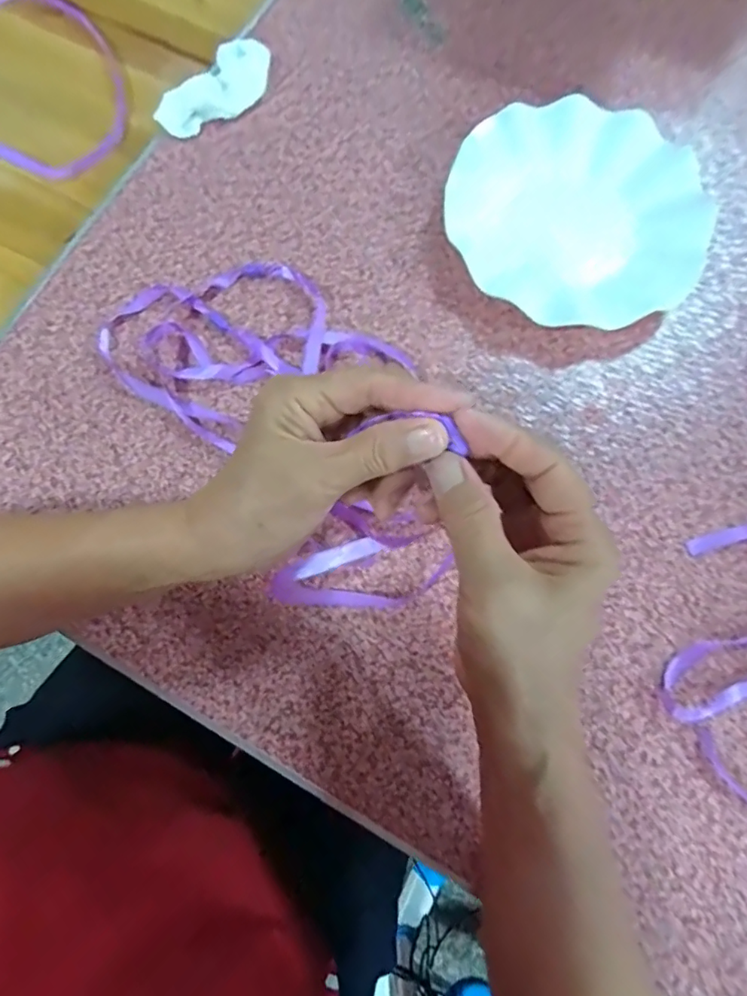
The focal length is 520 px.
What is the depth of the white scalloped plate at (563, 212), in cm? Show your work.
Edge pixels: (443, 212), (717, 212)
Physical span ≈ 20.1 cm
Span in pixels = 717 − 443 = 274 px
Depth = focal length × physical span ÷ span in pixels = 520 × 20.1 ÷ 274 = 38.1 cm
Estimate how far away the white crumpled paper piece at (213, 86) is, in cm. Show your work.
Edge pixels: (169, 134), (268, 48)
Physical span ≈ 10.3 cm
Span in pixels = √((268 − 169)² + (134 − 48)²) = 131 px
Depth = focal length × physical span ÷ span in pixels = 520 × 10.3 ÷ 131 = 40.9 cm
